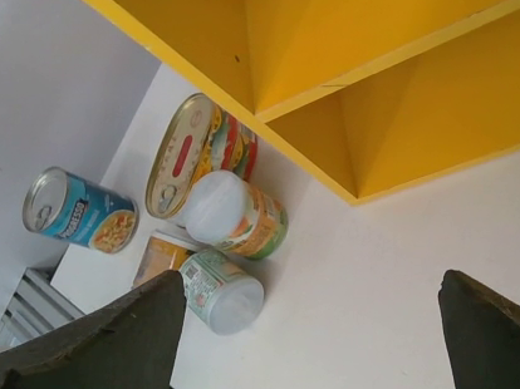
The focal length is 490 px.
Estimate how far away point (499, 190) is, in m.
0.442
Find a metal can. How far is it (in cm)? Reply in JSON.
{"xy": [205, 139], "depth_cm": 52.8}
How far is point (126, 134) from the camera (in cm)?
74.4
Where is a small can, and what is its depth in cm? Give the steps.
Pixel: (68, 208)
Edges: (70, 242), (91, 181)
Apparent size = √((91 - 70)² + (242 - 181)²) = 65 px
Physical size ≈ 8.0 cm
Distance = focal length × physical size / apparent size = 490 × 8.0 / 65 = 60.3 cm
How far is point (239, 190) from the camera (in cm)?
48.2
